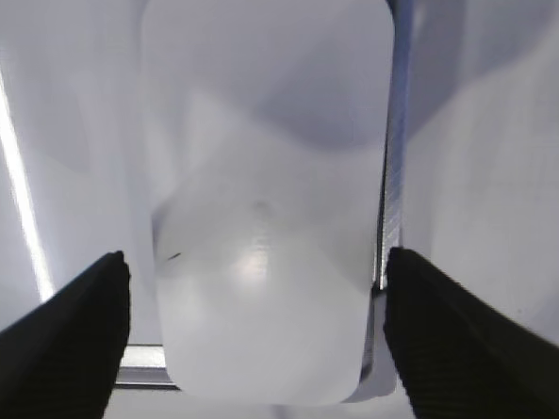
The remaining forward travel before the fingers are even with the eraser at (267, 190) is 10 millimetres.
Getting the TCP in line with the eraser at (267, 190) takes 3 millimetres to the right and 21 millimetres up.
